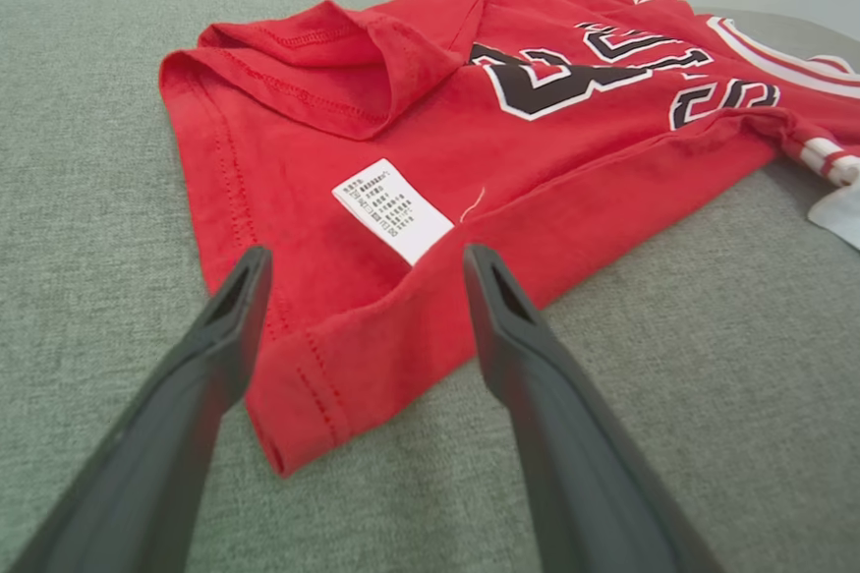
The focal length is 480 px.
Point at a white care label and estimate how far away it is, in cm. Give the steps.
Pixel: (376, 195)
Opposite edges: (356, 174), (430, 246)
Apparent size = √((430 − 356)² + (246 − 174)²) = 103 px
Actual size ≈ 3.1 cm
Distance = focal length × actual size ÷ apparent size = 480 × 3.1 ÷ 103 = 14.4 cm
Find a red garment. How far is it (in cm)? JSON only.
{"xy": [573, 99], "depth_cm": 21.6}
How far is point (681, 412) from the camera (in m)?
0.139
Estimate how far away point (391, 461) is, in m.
0.120
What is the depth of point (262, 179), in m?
0.165
